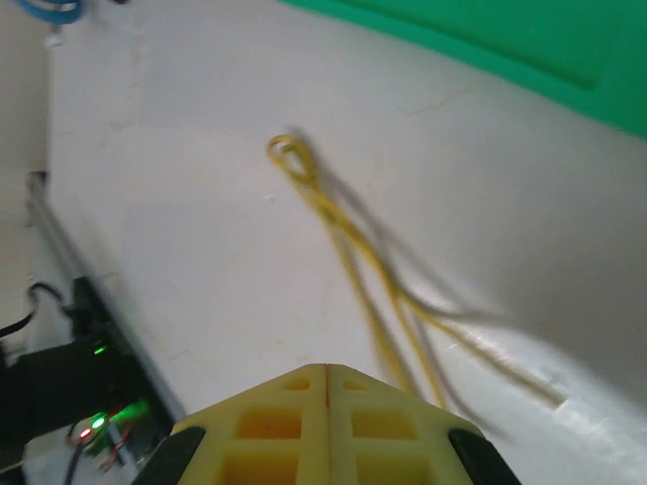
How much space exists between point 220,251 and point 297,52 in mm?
106

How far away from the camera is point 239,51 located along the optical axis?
0.610 feet

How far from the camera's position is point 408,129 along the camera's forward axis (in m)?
0.129

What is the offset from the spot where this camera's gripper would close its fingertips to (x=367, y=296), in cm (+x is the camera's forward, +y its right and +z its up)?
(5.3, 1.6, 1.4)

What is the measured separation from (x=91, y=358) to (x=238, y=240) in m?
0.199

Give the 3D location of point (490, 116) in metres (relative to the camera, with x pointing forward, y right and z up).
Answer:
(0.111, 0.048, 0.035)

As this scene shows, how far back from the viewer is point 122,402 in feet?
1.037

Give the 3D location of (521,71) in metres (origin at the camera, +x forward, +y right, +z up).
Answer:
(0.075, 0.038, 0.033)

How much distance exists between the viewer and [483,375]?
0.392 feet

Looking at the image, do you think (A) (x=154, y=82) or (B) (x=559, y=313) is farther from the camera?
(A) (x=154, y=82)

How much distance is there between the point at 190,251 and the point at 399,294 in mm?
143

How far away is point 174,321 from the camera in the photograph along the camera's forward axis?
0.257 metres

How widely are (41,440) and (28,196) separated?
1.209 ft

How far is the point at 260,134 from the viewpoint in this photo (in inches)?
7.13

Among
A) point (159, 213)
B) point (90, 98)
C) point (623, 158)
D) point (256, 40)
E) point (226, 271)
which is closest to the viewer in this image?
point (623, 158)

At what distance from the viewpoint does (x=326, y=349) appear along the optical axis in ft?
0.540

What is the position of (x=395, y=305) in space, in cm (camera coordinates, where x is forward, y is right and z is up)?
(13.8, 2.6, -2.2)

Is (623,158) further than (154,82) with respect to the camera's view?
No

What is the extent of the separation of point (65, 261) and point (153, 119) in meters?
0.259

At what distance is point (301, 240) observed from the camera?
168 mm

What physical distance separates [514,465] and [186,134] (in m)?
0.214

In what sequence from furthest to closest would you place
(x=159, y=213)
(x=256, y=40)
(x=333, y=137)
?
(x=159, y=213) > (x=256, y=40) > (x=333, y=137)

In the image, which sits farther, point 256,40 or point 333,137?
point 256,40

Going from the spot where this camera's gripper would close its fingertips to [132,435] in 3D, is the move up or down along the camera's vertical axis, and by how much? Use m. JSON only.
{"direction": "down", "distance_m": 0.119}

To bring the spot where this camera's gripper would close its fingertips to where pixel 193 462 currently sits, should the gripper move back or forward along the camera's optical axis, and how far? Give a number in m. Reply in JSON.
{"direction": "back", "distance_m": 0.039}

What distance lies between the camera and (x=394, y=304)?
5.45 inches

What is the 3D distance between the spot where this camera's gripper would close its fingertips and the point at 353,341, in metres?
0.061
